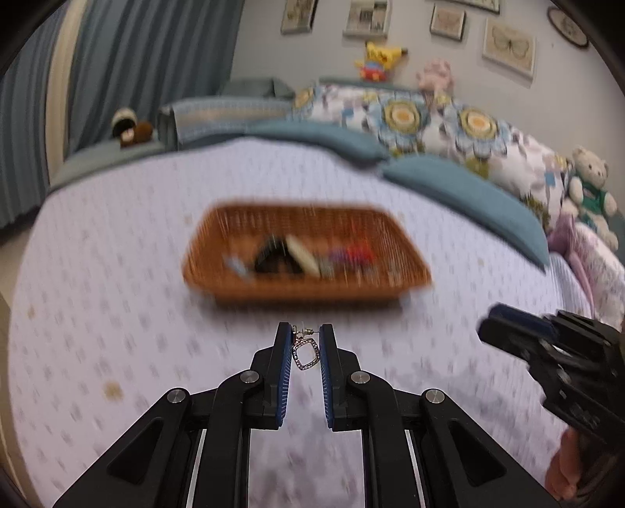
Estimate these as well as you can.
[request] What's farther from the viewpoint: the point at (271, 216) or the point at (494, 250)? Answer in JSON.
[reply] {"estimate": "point at (494, 250)"}
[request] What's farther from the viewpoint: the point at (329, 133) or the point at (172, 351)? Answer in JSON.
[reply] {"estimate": "point at (329, 133)"}
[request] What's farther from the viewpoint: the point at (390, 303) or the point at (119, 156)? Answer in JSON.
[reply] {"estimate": "point at (119, 156)"}
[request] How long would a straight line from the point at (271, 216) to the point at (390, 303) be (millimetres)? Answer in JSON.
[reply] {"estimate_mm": 221}
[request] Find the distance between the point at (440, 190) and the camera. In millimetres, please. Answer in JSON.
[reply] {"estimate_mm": 615}
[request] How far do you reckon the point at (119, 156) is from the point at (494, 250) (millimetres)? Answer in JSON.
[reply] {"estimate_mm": 1551}
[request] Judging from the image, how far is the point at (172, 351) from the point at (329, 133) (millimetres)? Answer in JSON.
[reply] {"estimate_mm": 833}
